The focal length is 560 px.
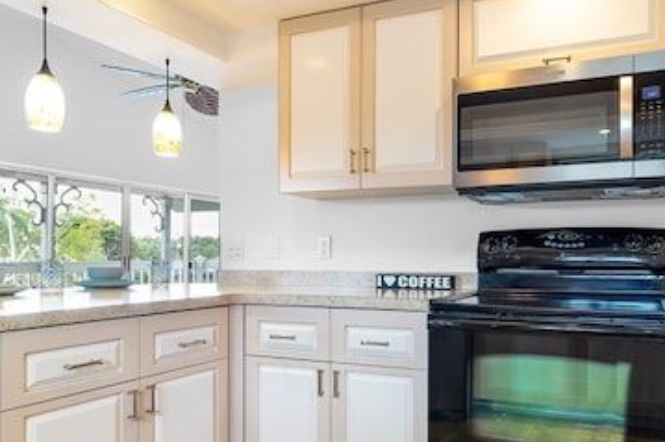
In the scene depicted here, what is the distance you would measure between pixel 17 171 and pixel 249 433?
176 inches

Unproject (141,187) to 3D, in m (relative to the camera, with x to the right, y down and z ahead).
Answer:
(-2.15, -0.35, 6.93)

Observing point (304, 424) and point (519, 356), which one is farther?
point (304, 424)

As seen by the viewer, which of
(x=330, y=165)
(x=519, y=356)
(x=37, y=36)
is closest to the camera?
(x=519, y=356)

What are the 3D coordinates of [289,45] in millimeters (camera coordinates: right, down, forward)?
(-164, -746, 2521)

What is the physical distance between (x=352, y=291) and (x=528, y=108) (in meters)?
1.10

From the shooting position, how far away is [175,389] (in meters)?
1.99

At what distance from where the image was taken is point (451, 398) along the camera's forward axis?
1.73 metres

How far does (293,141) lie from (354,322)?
2.92ft

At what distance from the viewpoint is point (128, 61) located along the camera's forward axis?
20.6ft

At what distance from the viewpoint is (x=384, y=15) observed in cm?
228

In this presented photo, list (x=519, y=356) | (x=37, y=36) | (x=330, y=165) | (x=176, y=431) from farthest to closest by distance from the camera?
(x=37, y=36), (x=330, y=165), (x=176, y=431), (x=519, y=356)

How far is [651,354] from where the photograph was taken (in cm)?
144

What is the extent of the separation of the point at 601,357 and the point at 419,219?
1134 mm

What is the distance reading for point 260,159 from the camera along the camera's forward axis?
9.90 feet

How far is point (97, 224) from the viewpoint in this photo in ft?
21.1

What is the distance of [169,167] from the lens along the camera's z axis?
285 inches

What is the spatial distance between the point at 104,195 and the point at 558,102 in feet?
18.6

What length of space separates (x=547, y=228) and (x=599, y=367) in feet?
2.47

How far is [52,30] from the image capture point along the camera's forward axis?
5.81 m

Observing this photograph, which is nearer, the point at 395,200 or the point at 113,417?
the point at 113,417

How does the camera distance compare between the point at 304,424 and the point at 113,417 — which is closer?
the point at 113,417

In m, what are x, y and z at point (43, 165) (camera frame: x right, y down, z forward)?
(-2.68, -0.49, 5.82)
